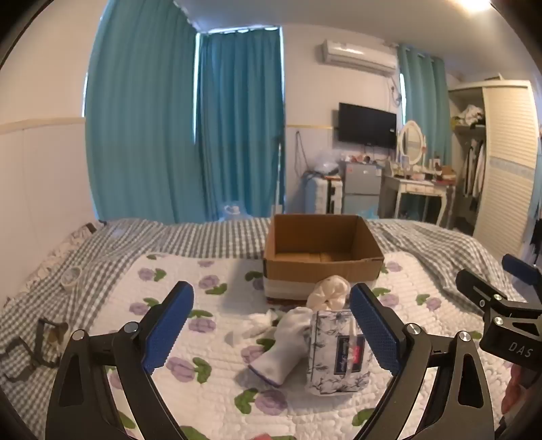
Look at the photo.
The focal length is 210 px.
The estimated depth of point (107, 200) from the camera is 800 mm.
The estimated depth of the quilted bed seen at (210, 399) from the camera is 204 mm.
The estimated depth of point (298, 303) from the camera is 381 mm.
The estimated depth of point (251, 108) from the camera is 1919 mm.
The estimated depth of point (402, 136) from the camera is 1815 mm.
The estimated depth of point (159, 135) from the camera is 1232 mm.
